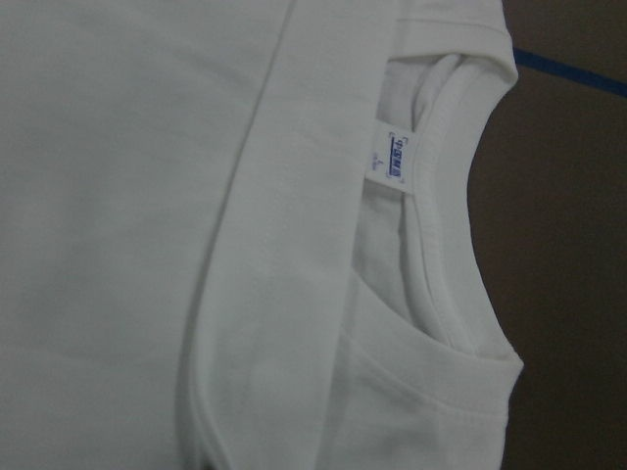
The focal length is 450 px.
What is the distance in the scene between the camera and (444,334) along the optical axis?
180mm

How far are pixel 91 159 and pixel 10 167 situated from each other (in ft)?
0.08

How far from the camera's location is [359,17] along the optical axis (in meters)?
0.21

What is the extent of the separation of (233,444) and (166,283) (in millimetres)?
57

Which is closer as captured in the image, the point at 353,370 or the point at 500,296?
the point at 353,370

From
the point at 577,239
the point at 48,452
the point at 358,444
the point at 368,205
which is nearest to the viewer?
the point at 48,452

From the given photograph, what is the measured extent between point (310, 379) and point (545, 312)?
112 millimetres

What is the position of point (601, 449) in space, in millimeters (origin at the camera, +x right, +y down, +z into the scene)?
(120, 91, 189)

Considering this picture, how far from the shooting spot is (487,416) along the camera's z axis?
0.17m

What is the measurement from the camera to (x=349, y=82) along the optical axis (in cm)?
20.1

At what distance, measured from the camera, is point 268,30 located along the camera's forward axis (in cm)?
19.7

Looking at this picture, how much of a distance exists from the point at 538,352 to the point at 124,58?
8.12 inches

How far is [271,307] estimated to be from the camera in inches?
6.41

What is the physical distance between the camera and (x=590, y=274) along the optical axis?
21.4 centimetres

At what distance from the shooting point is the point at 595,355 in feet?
0.66

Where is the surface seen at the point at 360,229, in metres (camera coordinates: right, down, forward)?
(0.018, -0.002, 0.183)

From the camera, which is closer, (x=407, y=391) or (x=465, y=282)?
(x=407, y=391)

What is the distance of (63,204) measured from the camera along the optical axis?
0.15 m

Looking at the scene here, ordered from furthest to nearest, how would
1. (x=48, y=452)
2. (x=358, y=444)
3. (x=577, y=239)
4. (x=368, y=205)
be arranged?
1. (x=577, y=239)
2. (x=368, y=205)
3. (x=358, y=444)
4. (x=48, y=452)

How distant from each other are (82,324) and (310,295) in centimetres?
7.6

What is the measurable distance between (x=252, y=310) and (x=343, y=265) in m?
0.04

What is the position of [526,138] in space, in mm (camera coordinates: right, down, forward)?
(107, -48, 228)

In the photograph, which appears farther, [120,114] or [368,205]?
[368,205]
